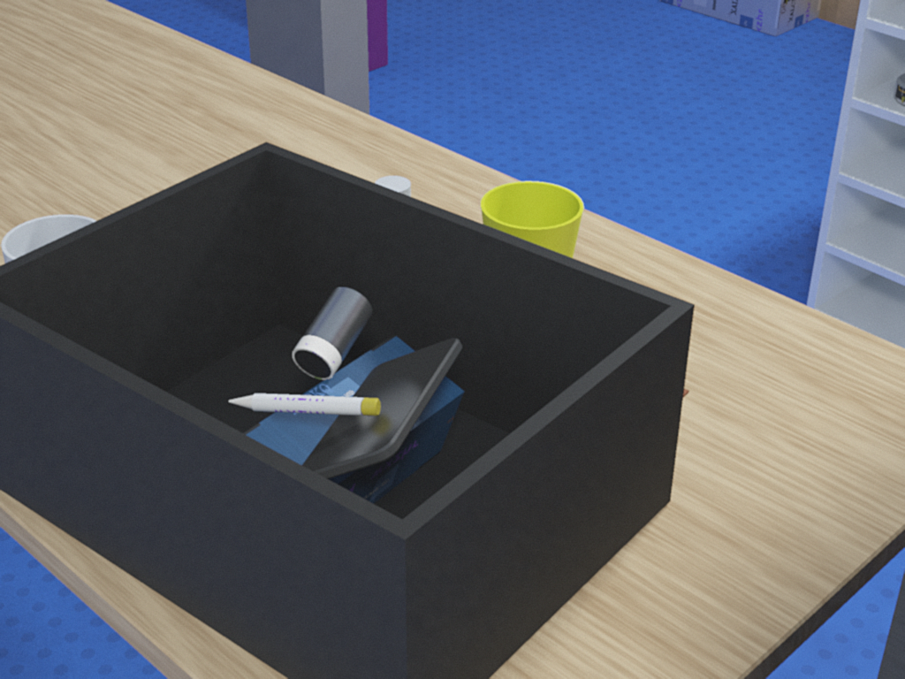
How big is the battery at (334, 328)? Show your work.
Real span ≈ 6.8 cm
Edges: (306, 373), (358, 292)
Span in the image = √((358 - 306)² + (373 - 292)²) = 96 px
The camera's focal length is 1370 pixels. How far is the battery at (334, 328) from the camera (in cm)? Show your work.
Distance from the camera = focal length · real span / span in the image = 1370 · 6.8 / 96 = 97.0 cm
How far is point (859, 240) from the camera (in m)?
2.34
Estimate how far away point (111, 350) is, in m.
1.04
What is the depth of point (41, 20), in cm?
182.8
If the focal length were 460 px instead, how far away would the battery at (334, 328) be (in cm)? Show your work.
Distance from the camera = focal length · real span / span in the image = 460 · 6.8 / 96 = 32.6 cm
